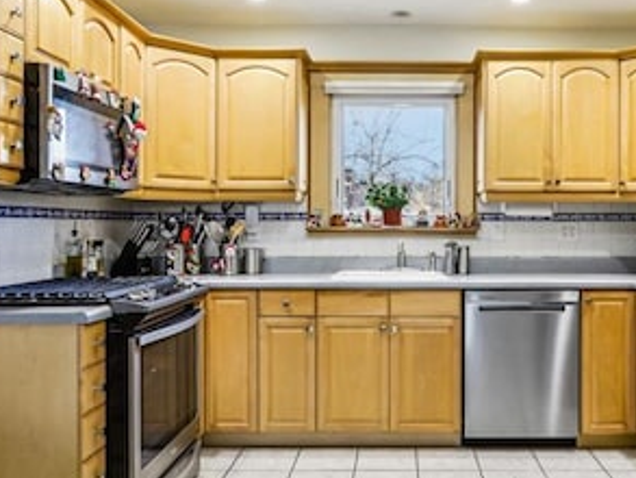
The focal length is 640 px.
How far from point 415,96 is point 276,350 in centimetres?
185

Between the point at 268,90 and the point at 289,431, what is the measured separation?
1972 millimetres

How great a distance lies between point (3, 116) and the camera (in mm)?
2469

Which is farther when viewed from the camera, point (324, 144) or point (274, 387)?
point (324, 144)

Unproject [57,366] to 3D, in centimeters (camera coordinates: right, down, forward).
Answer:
(-86, 43, 235)

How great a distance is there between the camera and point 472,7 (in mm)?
3716

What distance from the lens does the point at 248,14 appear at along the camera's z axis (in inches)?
159

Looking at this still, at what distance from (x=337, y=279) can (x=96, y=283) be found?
120 centimetres

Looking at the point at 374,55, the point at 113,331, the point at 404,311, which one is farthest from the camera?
the point at 374,55

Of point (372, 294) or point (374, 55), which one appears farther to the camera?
point (374, 55)

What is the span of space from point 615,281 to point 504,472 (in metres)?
1.18

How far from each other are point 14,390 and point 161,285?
753 mm

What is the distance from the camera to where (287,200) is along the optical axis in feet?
13.0

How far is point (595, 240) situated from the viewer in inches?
154

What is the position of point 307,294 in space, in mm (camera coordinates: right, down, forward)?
(-40, 298, 3530)

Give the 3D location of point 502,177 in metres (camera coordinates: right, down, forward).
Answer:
(1.12, -0.38, 3.73)

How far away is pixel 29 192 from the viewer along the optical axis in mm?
3118

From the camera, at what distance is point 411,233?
4110 millimetres

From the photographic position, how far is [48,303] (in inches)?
99.8

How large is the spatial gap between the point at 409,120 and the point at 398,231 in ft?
2.46

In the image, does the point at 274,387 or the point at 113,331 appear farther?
the point at 274,387

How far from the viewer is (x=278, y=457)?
11.4ft

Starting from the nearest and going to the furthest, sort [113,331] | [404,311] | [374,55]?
[113,331] → [404,311] → [374,55]
